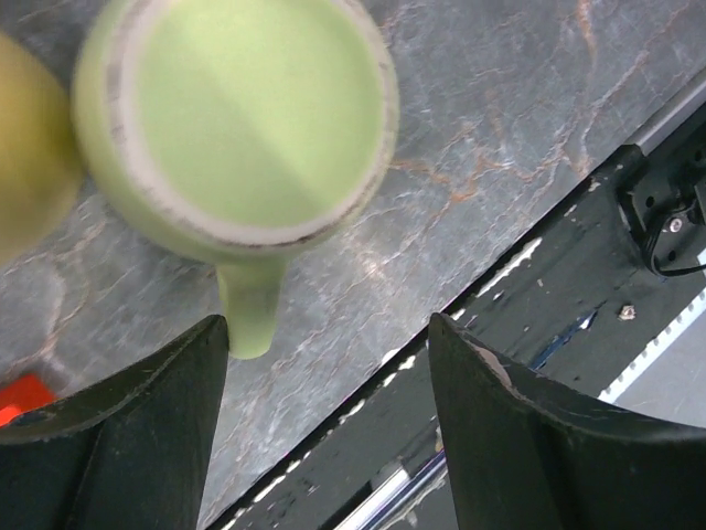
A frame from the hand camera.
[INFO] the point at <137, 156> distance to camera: 83 millimetres.
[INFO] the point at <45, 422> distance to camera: 71 millimetres.
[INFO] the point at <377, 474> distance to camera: 246 millimetres.
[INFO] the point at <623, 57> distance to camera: 248 millimetres.
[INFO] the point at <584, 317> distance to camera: 274 millimetres.
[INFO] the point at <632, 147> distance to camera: 264 millimetres.
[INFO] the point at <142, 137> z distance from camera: 83 millimetres.
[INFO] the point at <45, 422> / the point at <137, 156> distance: 46 millimetres.
